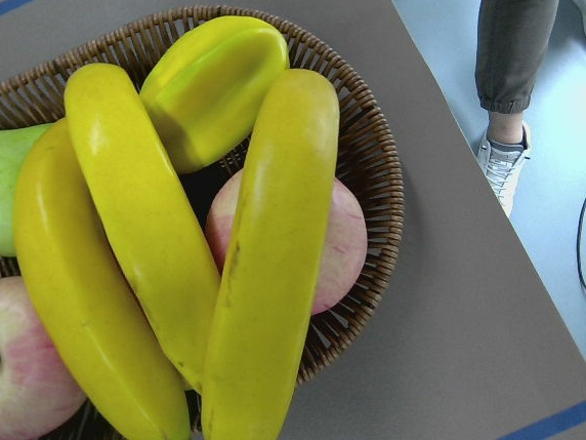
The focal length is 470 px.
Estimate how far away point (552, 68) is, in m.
1.131
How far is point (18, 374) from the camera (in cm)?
22.6
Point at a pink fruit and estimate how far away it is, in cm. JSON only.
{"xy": [345, 245], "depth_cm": 22.0}
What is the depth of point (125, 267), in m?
0.204
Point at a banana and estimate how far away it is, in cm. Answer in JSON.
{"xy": [270, 271], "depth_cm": 18.2}
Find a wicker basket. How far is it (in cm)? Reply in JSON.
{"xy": [29, 98], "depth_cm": 29.7}
